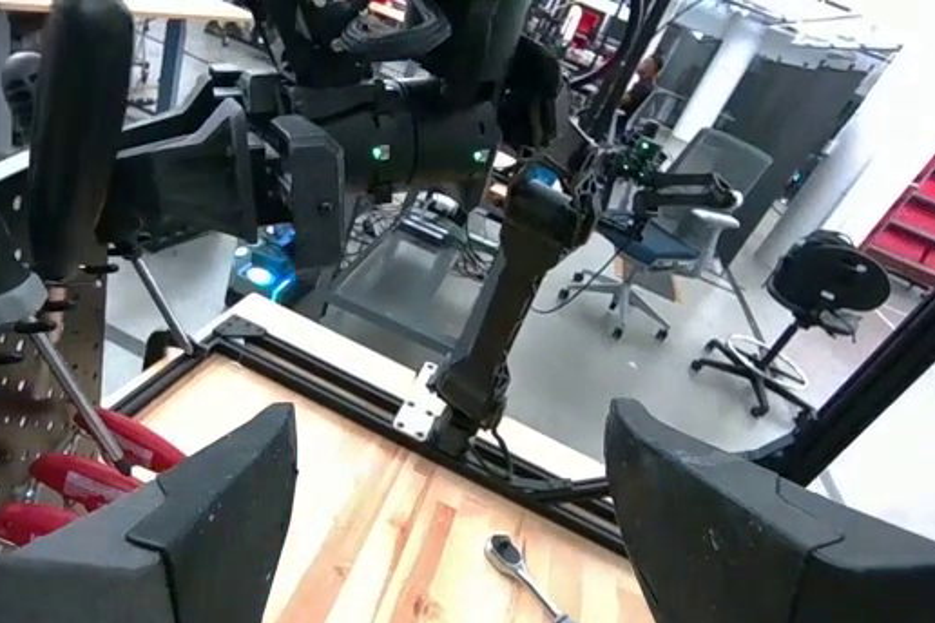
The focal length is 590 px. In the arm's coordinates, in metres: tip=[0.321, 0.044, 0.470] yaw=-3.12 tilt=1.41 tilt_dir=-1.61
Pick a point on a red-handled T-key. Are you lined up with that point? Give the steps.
Red-handled T-key: at (89, 482)
Where the gripper would land if lowered straight down: below the image
Error right in the image ≈ -0.119 m
Error up in the image ≈ 0.145 m
Image right, in the arm's axes = (cos(yaw), sin(yaw)) = (cos(-3.12), sin(-3.12)) = (-1.000, -0.022)
Image up, in the arm's axes = (-sin(yaw), cos(yaw)) = (0.022, -1.000)
Move = error right × image right + error up × image up = -0.119 × (-1.000, -0.022) + 0.145 × (0.022, -1.000) = (0.122, -0.142) m
Target = tip + move = (0.321, 0.044) + (0.122, -0.142) = (0.443, -0.098) m
Length of the move = √(0.122² + (-0.142)²) = 0.187 m
Lined up (within 0.02 m)? 0.187 ≥ 0.02, so no
